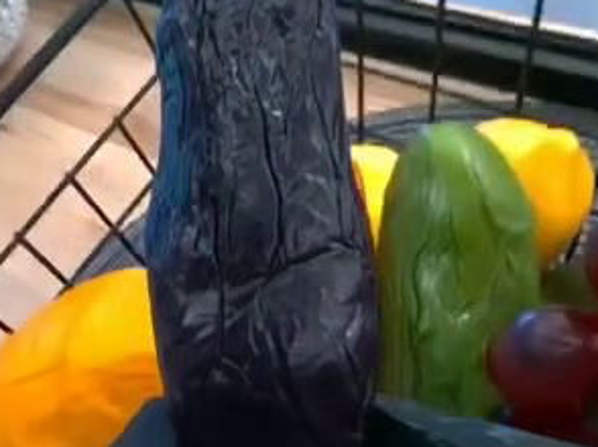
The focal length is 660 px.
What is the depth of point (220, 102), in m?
0.09
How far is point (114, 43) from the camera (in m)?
0.39
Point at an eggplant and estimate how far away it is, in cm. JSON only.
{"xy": [259, 252], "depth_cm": 8.4}
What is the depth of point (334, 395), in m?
0.08
